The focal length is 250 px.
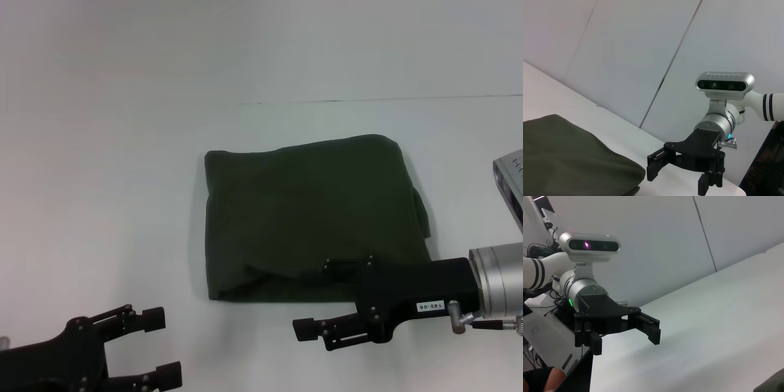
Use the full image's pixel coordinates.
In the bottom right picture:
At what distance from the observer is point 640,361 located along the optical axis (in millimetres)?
513

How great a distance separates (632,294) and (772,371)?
554 millimetres

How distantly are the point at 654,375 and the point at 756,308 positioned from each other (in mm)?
253

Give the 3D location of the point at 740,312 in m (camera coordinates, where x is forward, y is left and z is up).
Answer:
(0.534, -0.182, -0.036)

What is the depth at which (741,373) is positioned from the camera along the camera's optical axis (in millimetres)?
372

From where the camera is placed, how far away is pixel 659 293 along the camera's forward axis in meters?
0.85

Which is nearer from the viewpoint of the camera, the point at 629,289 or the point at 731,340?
the point at 731,340

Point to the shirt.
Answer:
(772, 383)

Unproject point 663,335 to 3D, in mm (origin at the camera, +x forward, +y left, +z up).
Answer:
(575, -17, -94)

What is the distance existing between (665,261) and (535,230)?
0.75m

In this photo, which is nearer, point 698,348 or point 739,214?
point 698,348

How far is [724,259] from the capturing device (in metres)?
0.87

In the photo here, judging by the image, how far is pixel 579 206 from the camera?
752 millimetres

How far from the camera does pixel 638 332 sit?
63.8 cm

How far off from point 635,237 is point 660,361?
45.4cm

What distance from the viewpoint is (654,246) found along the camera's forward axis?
2.689 feet

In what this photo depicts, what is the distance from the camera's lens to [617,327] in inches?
12.96
